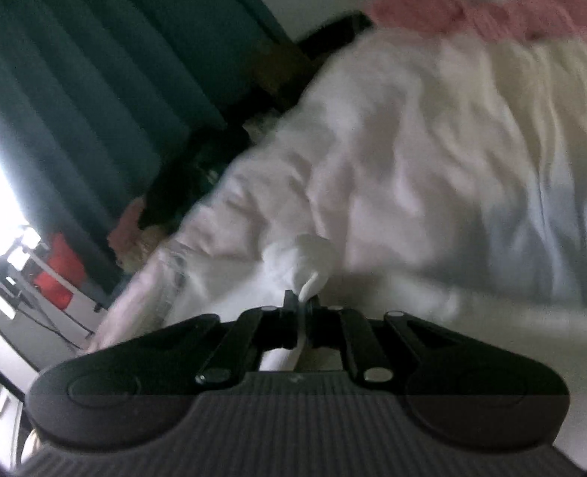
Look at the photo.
The estimated depth of the surface at (430, 222) from the camera is 6.9 in.
The image puts the surface at (73, 274) at a depth of 33.3 in.
Along the camera's viewing axis, the surface at (122, 244) is 40.9 in out.
Seen from the camera, the surface at (476, 169) lies at a depth of 7.0 in.
The z-distance from the camera to the surface at (440, 23) is 14.4 in.
The range from the camera to the surface at (148, 192) is 43.7 in.
Measured in 3D, the distance from the surface at (430, 222) to the surface at (122, 244) is 47.1 in.
Relative to the camera, the surface at (105, 294) sits at a depth of 39.8 in.
